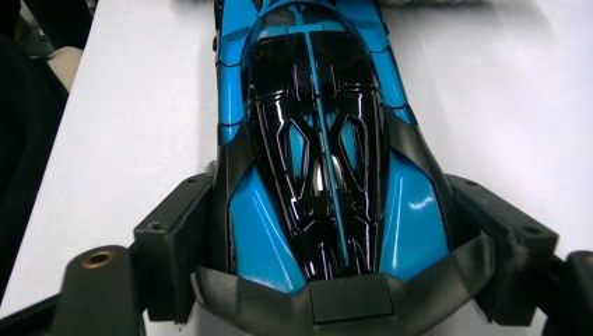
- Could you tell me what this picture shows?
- A blue and black model sports car sits on a white surface between the black jaws of a gripper.
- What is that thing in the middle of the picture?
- It's a toy or model sports car in blue and black.
- Distance, the car @ (322, 140) to the point at (223, 137)?
- about 3 centimeters
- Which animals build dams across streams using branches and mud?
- Beavers build dams out of branches and mud.
- Estimate how far from the lens the point at (557, 199) is.
- about 10 centimeters
- What is the distance between the camera and the point at (362, 273)?
- about 7 centimeters
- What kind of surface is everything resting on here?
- It's resting on a plain, flat white surface.
